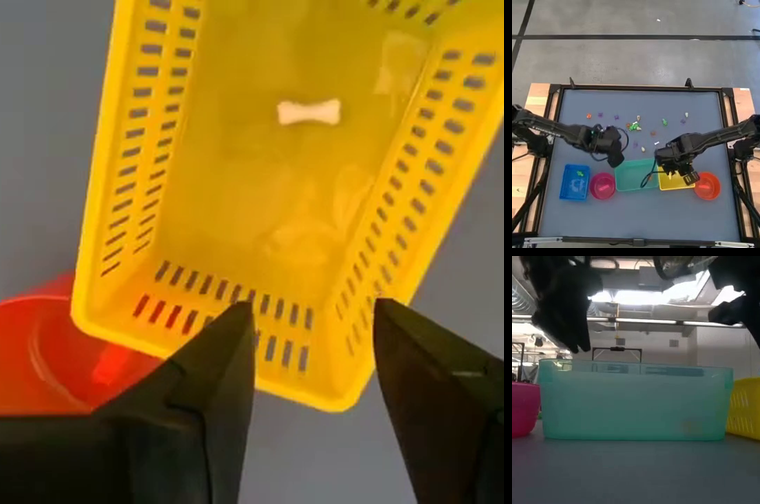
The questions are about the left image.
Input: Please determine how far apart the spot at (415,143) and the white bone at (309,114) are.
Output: 43 millimeters
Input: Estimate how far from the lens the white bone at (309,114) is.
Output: 183 millimeters
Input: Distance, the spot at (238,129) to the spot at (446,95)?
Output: 83 millimeters
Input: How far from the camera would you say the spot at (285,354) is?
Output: 193 millimeters
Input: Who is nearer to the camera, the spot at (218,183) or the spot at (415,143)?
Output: the spot at (415,143)
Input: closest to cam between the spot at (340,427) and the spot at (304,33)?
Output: the spot at (304,33)
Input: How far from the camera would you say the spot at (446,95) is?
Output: 154 millimeters
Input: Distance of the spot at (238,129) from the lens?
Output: 193 millimeters
